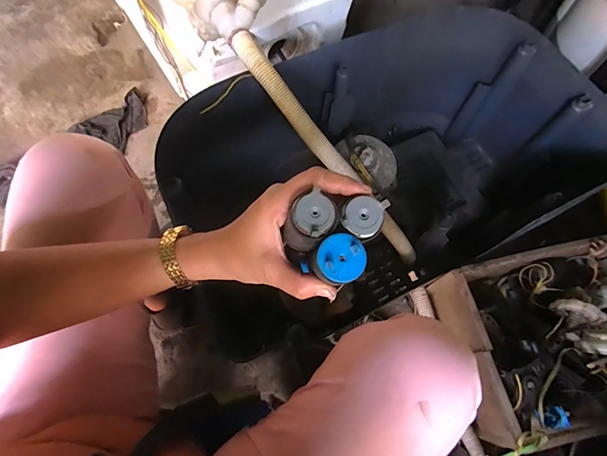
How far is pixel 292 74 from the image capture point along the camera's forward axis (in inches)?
25.17

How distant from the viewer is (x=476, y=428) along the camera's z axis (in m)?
0.695

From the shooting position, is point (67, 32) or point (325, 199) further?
point (67, 32)

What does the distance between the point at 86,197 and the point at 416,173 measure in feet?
2.306

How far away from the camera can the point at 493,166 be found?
884 mm

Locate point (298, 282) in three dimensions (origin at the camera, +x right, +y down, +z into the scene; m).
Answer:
(-0.004, 0.041, 0.268)

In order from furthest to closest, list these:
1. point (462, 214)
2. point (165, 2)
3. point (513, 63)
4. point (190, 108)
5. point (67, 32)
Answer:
point (67, 32) → point (165, 2) → point (462, 214) → point (513, 63) → point (190, 108)

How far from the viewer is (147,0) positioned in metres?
0.887

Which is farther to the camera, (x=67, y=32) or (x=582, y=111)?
(x=67, y=32)

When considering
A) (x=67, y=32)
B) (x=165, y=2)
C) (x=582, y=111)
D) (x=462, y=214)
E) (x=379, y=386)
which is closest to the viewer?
(x=379, y=386)

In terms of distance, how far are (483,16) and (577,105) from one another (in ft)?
0.803

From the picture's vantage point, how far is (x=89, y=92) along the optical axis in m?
1.004

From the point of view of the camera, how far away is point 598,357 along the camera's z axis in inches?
25.75

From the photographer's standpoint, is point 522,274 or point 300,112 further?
point 522,274

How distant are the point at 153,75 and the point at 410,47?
731mm

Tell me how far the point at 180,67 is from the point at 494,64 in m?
0.726

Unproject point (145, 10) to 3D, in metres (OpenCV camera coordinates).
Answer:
(-0.382, -0.526, 0.866)

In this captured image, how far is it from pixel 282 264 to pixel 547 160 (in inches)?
27.37

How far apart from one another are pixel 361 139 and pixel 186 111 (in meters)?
0.356

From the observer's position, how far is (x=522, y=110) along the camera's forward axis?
2.567 feet

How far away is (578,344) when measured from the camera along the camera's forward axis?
657 mm

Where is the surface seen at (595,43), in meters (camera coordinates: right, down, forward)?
(0.654, -0.412, 0.801)

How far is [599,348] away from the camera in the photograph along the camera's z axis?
0.647 m
